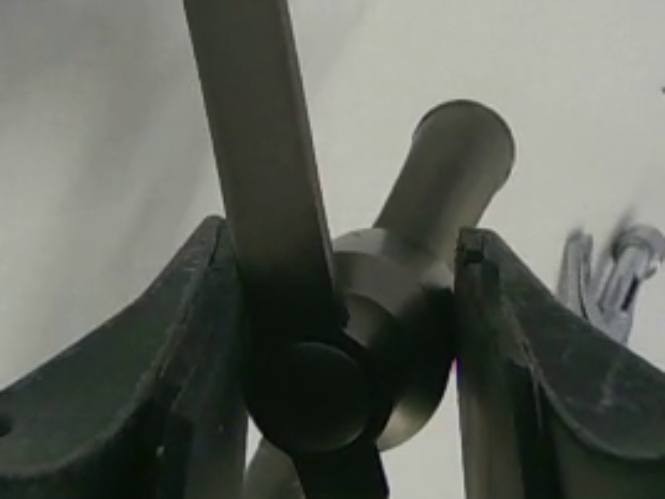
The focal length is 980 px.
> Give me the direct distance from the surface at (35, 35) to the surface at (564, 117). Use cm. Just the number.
23.9
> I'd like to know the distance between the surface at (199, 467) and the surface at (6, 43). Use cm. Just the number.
9.6
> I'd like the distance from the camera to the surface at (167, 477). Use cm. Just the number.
8.4
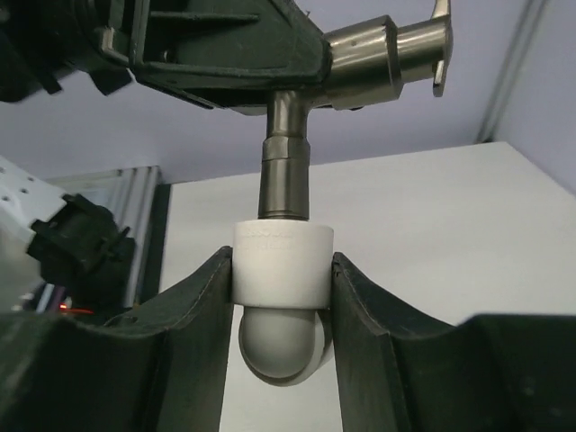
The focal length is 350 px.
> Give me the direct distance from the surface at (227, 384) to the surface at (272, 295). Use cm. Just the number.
32.3
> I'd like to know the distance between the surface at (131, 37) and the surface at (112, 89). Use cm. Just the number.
12.0
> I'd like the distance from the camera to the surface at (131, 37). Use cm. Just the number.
14.6
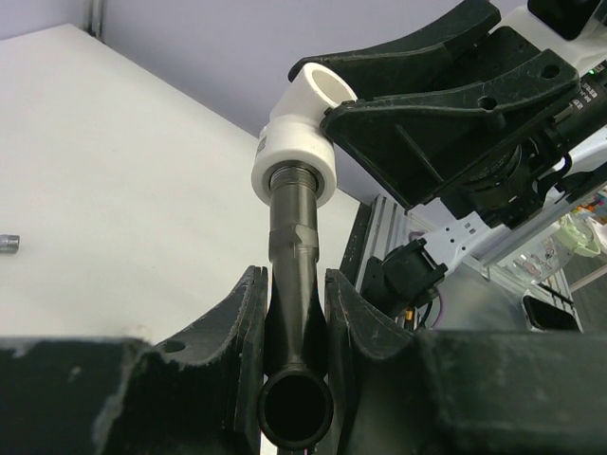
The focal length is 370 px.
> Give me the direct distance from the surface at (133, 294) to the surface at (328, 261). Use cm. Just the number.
32.2
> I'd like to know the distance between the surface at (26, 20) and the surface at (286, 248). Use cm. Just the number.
80.9
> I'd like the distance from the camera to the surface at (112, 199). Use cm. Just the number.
53.3
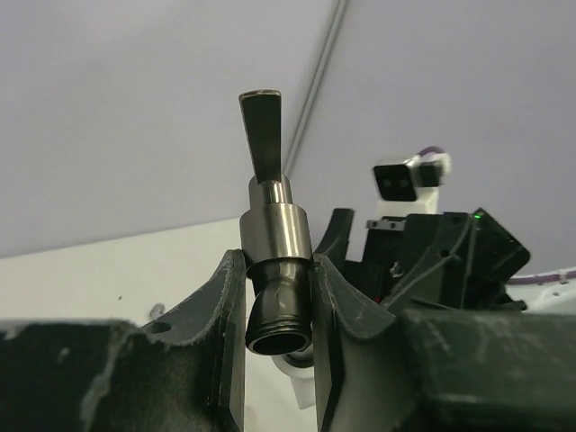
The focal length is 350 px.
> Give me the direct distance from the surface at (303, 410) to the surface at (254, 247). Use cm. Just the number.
49.1
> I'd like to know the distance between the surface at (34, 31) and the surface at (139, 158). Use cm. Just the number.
27.3
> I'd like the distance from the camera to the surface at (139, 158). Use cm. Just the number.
72.7
